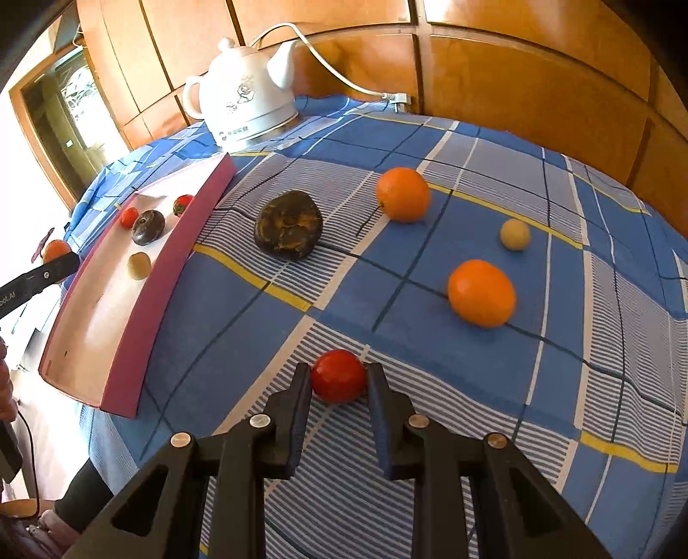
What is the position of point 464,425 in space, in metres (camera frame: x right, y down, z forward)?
(0.060, 0.060, 0.106)

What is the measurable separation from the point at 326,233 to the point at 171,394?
6.09 inches

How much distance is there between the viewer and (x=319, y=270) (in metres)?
0.173

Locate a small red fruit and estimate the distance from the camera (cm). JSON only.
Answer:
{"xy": [339, 375], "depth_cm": 11.1}

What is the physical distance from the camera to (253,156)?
0.304 m

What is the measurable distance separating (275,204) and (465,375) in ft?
0.520

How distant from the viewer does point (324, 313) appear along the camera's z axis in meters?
0.153

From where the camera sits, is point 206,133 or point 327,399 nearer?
point 327,399

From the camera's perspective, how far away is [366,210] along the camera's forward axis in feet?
0.666

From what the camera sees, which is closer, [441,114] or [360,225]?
[360,225]

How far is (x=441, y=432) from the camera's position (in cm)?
7.2

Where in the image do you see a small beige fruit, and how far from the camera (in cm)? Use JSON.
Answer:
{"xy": [515, 233], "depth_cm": 15.1}

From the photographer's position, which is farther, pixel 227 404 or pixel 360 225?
pixel 360 225

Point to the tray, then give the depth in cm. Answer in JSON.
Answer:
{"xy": [164, 275], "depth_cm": 17.0}

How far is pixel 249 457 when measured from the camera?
0.062 meters

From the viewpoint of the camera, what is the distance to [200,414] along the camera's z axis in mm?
123

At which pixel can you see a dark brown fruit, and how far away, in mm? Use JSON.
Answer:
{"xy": [288, 225], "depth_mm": 169}

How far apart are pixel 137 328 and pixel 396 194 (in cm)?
19.9

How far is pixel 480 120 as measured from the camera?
0.302m

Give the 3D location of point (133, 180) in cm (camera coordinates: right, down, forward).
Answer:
(-51.3, -29.8, 46.3)

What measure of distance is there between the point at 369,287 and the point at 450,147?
0.726ft
